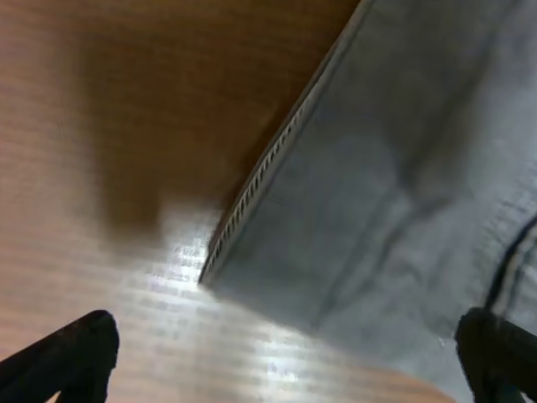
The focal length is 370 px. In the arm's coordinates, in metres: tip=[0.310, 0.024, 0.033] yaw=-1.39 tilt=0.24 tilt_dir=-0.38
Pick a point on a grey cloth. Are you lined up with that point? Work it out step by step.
Grey cloth: at (467, 119)
Where the gripper would land: (270, 258)
Offset right in the picture ≈ 0.069 m
Offset up in the picture ≈ 0.051 m
Picture right, in the arm's axes = (cos(yaw), sin(yaw)) = (cos(-1.39), sin(-1.39)) = (0.180, -0.984)
Picture up, in the arm's axes = (-sin(yaw), cos(yaw)) = (0.984, 0.180)
Move = offset right × picture right + offset up × picture up = 0.069 × (0.180, -0.984) + 0.051 × (0.984, 0.180) = (0.063, -0.059) m
Target = tip + move = (0.310, 0.024) + (0.063, -0.059) = (0.373, -0.035) m
Length of the move = √(0.063² + (-0.059)²) = 0.086 m
Lined up (within 0.02 m)? 0.086 ≥ 0.02, so no
